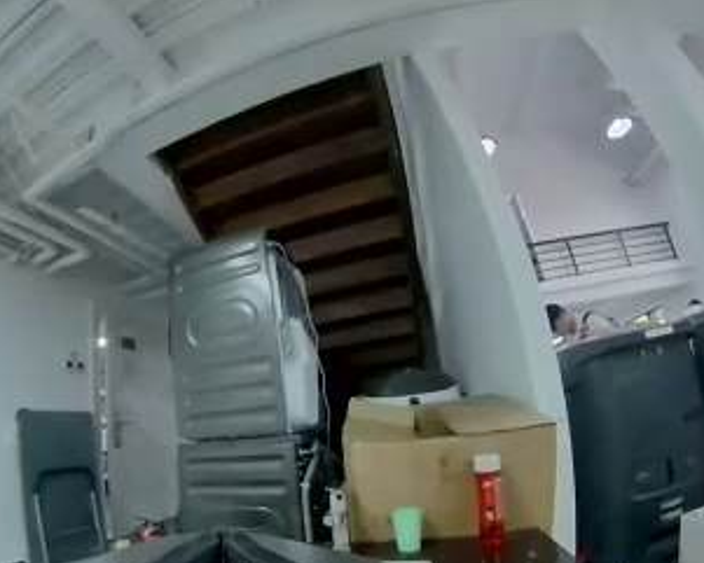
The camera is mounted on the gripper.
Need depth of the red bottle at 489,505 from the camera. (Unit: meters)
Approximately 0.699 meters.
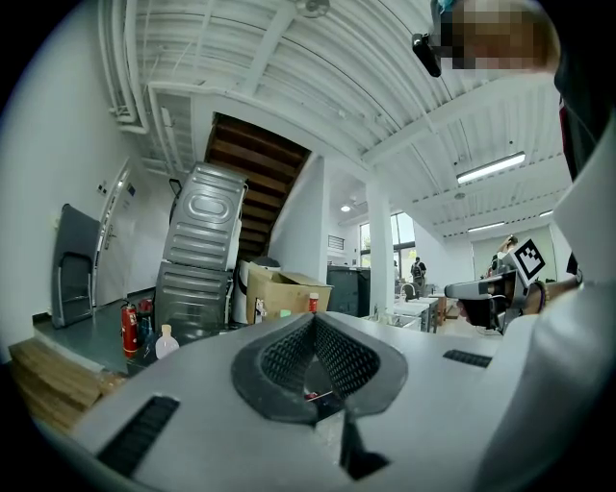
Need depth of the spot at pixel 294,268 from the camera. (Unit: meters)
Approximately 1.796 meters.
